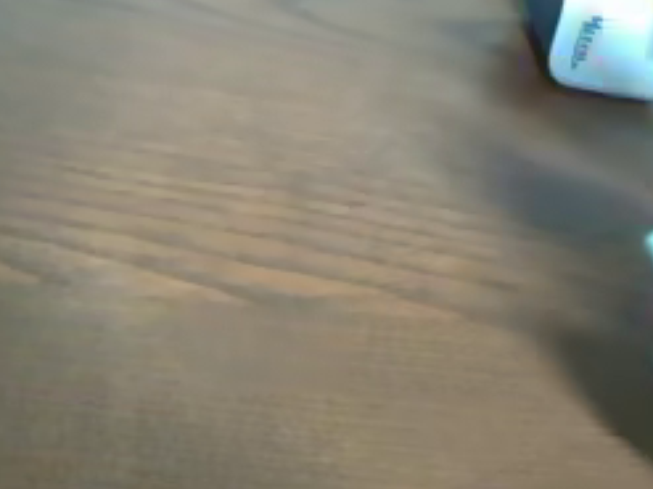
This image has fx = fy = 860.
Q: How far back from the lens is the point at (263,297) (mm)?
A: 325 millimetres.
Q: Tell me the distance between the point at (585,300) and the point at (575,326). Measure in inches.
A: 0.7 inches.
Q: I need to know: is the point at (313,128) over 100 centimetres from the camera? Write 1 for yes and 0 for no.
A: 0
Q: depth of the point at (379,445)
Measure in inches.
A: 11.3 inches.
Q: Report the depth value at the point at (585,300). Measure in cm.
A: 36.3 centimetres.
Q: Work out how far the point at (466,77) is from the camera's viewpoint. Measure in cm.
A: 47.8 centimetres.
